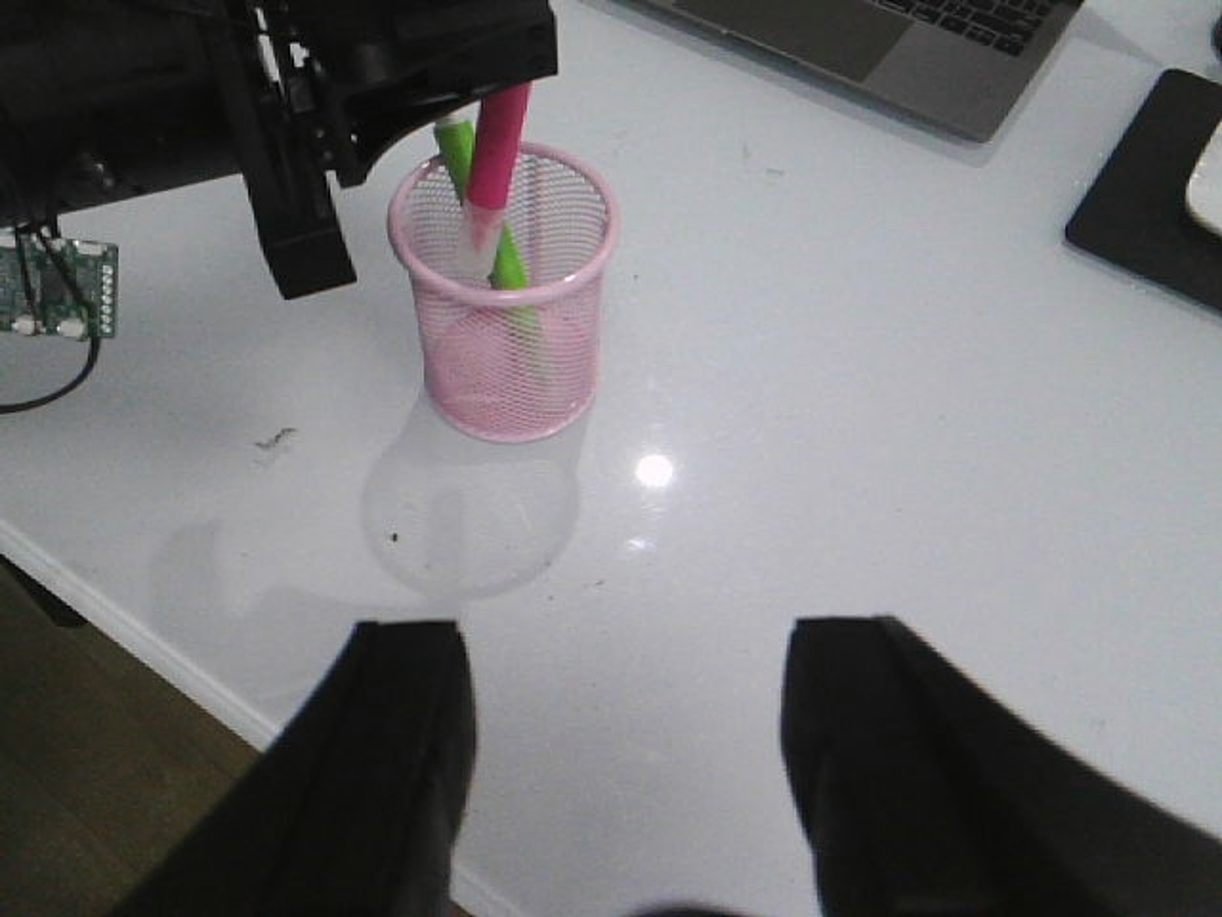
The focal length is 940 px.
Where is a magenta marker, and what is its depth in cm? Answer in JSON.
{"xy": [503, 113], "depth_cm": 32.0}
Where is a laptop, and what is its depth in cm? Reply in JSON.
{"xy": [951, 62], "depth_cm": 58.8}
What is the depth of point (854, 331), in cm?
47.0
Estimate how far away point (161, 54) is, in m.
0.245
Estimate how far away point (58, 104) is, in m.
0.243
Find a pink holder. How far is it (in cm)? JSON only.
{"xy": [510, 354], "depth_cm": 37.2}
